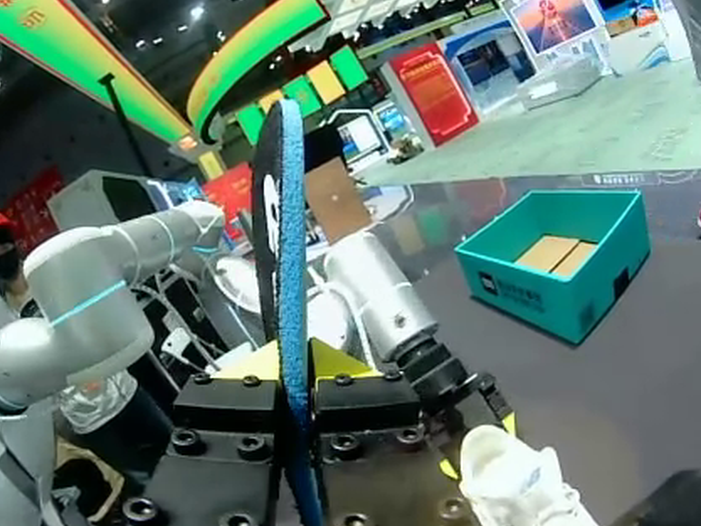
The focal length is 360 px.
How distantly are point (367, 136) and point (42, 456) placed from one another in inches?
301.89

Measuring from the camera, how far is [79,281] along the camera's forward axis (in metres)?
0.325

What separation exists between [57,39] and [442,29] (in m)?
8.978

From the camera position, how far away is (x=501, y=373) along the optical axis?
0.595m

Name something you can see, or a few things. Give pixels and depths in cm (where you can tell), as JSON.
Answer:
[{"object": "sneaker", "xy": [521, 493]}, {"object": "insole", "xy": [293, 313], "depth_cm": 9.6}]

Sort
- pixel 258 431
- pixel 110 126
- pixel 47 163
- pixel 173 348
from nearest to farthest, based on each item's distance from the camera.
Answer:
pixel 258 431, pixel 173 348, pixel 47 163, pixel 110 126

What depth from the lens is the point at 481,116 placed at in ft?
23.340

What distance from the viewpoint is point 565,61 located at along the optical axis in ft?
17.565

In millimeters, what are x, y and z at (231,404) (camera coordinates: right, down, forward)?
(-28, 36, 80)

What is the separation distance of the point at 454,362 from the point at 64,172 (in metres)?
7.775

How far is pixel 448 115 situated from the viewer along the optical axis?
7.088 metres

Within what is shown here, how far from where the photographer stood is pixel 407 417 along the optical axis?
8.4 cm

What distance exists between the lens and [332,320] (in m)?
0.478

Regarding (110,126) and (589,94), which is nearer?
(589,94)

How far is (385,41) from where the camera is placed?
7.706 metres

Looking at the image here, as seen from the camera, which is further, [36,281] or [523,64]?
[523,64]

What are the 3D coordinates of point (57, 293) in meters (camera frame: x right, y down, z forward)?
(-0.326, 0.048, 0.304)

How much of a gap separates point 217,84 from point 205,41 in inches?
43.27
